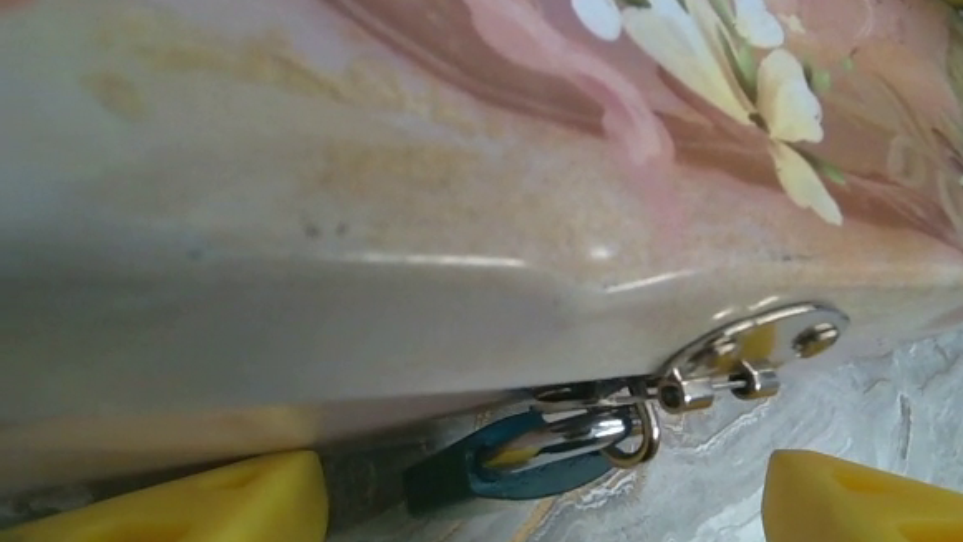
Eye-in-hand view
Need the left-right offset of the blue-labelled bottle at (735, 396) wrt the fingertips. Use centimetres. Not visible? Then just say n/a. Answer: n/a
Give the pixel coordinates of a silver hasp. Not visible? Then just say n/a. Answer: (750, 350)
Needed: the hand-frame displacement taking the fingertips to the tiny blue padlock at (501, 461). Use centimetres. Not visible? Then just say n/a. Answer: left: 0.6, up: 0.3, forward: 0.2
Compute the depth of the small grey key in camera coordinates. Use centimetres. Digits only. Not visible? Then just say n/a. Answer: n/a
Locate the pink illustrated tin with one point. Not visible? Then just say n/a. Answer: (410, 93)
